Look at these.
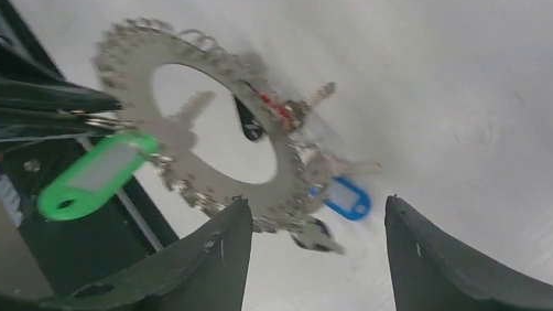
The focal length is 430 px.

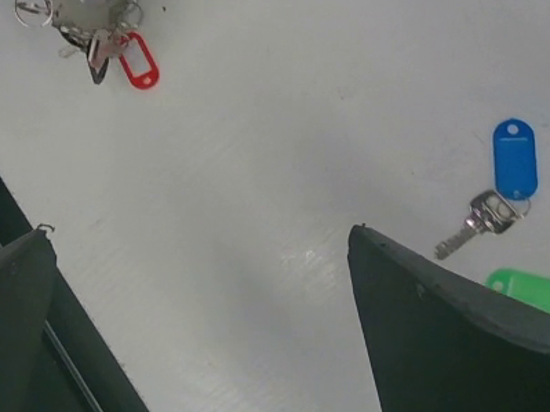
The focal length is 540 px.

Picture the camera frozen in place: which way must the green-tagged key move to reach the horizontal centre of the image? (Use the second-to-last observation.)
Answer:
right
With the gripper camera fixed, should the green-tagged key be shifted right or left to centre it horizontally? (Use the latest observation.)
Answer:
left
